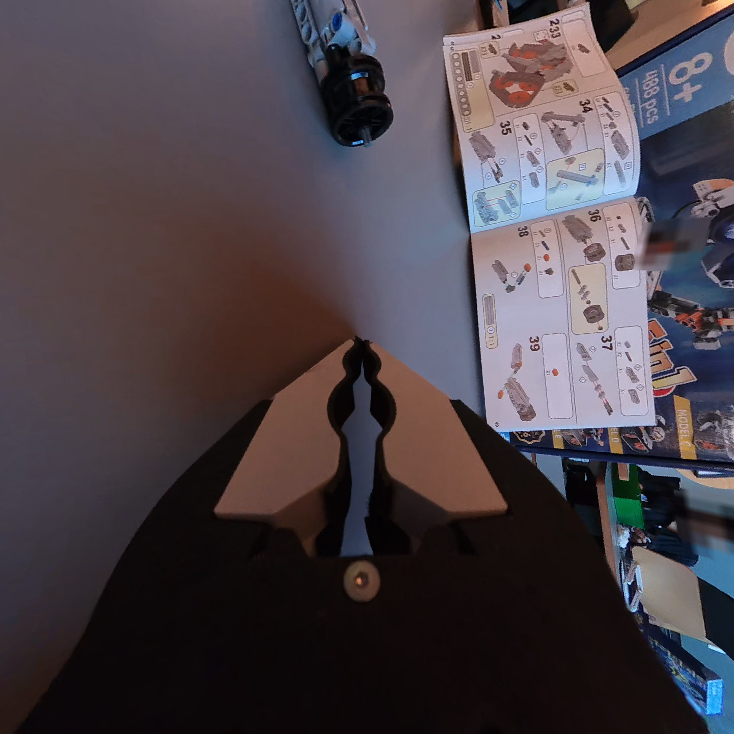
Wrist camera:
Camera distance of the blue toy box at column 699, row 159? I need it in metres. -> around 0.223 m
What's the range from the camera to the open instruction booklet at column 556, row 238? I need it in metres. -> around 0.257 m
What's the distance from my viewpoint to the point at column 51, row 7? I need it in metres. -> around 0.079 m
